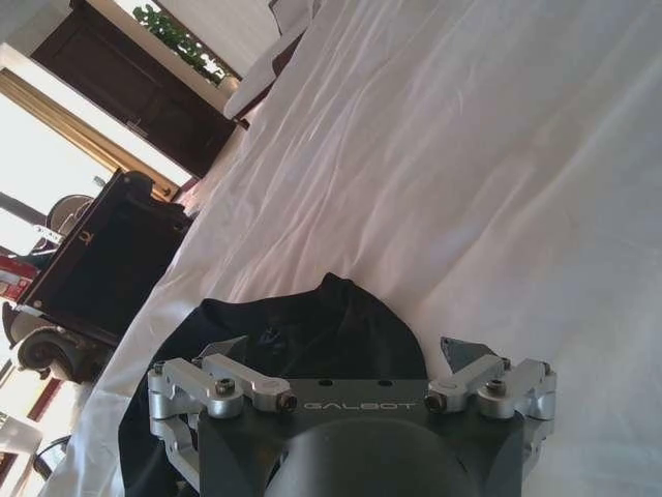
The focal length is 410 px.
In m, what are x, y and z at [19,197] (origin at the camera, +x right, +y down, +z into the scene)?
(-3.433, -0.615, 4.482)

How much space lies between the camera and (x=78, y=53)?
163.15 inches

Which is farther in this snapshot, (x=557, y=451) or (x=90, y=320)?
(x=90, y=320)

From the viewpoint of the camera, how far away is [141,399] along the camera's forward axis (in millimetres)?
453

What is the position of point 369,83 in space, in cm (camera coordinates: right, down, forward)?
(6.0, -23.5, 56.3)

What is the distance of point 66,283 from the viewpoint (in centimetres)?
278.2

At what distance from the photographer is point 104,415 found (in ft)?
1.931

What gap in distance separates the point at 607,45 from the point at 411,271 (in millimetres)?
217

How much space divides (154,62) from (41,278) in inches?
119.44

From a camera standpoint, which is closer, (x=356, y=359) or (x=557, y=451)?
(x=557, y=451)

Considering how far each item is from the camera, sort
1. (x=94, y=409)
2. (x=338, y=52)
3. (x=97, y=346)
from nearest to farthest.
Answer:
1. (x=94, y=409)
2. (x=338, y=52)
3. (x=97, y=346)

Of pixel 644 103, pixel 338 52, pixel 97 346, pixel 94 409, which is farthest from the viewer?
pixel 97 346

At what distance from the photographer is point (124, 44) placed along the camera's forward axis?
14.460 ft

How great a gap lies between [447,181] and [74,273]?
10.212 ft

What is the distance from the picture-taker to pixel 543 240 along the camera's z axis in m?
0.245

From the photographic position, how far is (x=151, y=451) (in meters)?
0.391

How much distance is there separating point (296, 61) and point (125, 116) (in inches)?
160.60

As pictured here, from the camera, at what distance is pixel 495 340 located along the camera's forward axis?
0.774 feet

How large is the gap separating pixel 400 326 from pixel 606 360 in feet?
0.409

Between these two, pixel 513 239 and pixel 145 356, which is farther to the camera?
pixel 145 356

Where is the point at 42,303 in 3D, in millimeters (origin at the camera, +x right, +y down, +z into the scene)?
(-1874, 341, 2654)

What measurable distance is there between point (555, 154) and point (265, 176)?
523mm

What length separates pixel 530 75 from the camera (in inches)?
13.03
